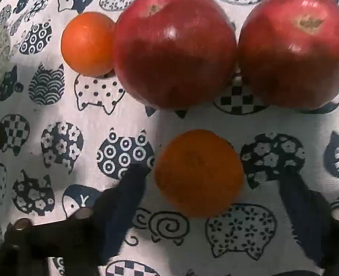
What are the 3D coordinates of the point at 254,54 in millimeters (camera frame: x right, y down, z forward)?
(39, -39, 97)

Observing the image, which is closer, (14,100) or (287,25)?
(287,25)

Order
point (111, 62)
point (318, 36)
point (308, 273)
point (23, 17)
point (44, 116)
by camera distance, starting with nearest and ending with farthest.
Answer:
1. point (318, 36)
2. point (308, 273)
3. point (111, 62)
4. point (44, 116)
5. point (23, 17)

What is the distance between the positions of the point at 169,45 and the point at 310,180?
0.111 meters

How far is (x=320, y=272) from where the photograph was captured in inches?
3.90

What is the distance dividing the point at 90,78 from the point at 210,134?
0.342ft

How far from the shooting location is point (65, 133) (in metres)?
0.162

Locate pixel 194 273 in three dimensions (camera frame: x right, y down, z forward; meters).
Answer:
(0.011, 0.085, 0.126)

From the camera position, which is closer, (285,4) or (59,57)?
(285,4)

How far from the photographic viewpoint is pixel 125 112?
0.515ft

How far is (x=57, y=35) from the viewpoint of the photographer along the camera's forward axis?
171 millimetres

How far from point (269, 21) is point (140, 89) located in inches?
2.78

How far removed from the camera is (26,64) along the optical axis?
0.173 metres

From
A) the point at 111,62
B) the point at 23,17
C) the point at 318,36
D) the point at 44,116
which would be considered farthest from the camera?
the point at 23,17

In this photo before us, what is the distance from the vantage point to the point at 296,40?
0.272 feet

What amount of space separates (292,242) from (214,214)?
0.054 meters

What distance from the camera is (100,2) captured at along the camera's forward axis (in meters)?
0.176

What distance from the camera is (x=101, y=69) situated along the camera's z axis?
14.2 centimetres

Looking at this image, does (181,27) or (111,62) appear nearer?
(181,27)

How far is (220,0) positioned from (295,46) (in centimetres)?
9.5

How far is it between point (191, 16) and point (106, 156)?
0.106 m

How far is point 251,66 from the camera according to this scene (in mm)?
102

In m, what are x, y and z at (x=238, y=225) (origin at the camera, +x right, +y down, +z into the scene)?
(0.038, 0.053, 0.126)
